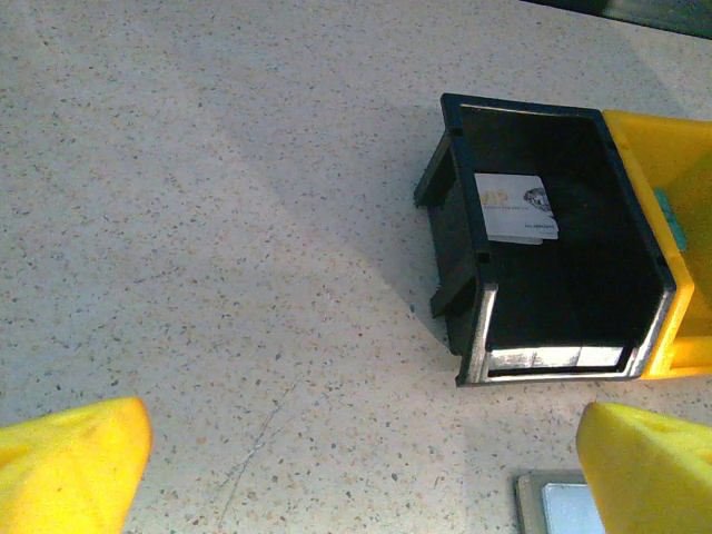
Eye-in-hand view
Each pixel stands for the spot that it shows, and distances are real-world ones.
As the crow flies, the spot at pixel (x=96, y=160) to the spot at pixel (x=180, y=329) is 146 millimeters.
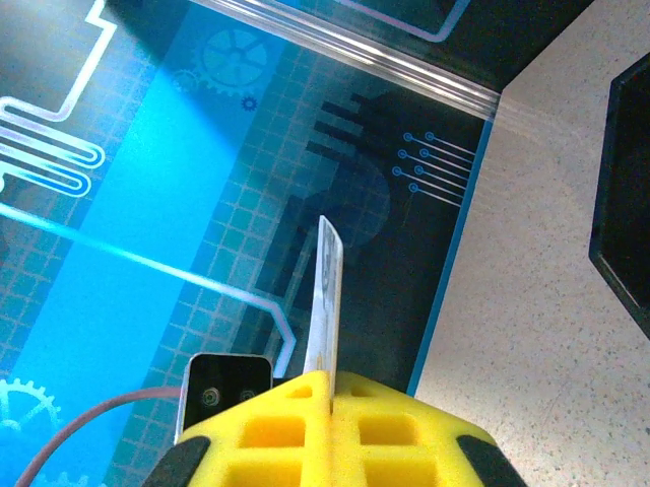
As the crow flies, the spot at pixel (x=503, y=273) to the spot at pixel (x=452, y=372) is 147 millimeters.
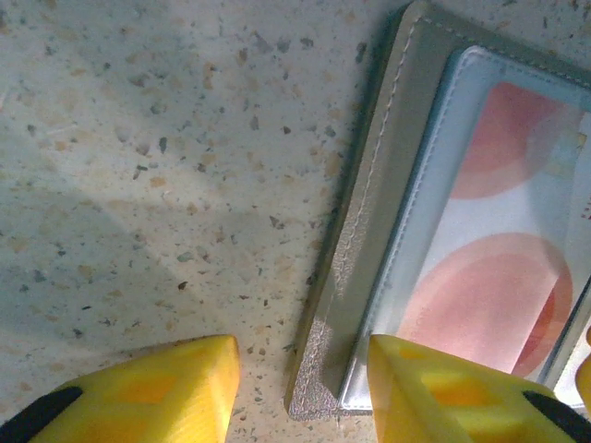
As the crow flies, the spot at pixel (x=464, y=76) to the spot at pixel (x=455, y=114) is 8 millimeters.
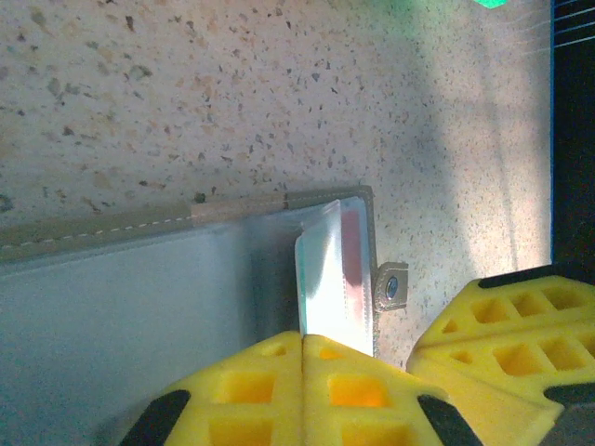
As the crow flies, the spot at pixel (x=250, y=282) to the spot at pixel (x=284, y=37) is 88 millimeters.
